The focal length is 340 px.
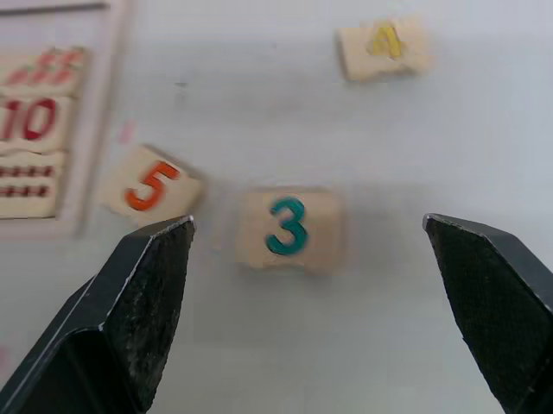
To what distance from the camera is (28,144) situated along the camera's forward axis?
0.462 ft

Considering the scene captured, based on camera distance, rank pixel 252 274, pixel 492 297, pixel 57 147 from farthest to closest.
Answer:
pixel 57 147
pixel 252 274
pixel 492 297

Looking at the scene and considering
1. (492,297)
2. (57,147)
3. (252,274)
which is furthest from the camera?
(57,147)

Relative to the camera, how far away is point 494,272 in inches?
2.72

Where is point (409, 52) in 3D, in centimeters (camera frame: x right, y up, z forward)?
(5.8, 6.5, 14.3)

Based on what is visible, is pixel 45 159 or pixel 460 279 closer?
pixel 460 279

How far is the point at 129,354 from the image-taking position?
0.198ft

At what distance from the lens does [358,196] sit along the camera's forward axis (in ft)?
0.412

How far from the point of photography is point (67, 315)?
5.7 centimetres

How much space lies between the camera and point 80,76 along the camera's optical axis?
15.2 centimetres

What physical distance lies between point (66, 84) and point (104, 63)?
1.9cm

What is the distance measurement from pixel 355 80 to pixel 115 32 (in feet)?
0.383

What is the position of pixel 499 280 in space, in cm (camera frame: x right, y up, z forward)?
(4.6, -1.5, 6.8)

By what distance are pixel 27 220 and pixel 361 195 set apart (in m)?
0.131

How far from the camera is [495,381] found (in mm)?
69

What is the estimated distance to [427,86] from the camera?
13.8 centimetres

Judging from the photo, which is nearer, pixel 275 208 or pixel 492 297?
pixel 492 297

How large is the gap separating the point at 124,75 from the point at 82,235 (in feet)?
0.246

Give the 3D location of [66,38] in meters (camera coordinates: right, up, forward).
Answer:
(-0.100, 0.080, 0.160)

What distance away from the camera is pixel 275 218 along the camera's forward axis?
0.125 metres

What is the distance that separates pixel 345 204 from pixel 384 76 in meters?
0.060

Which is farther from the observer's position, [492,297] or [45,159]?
[45,159]

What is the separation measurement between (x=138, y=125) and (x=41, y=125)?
0.135 ft
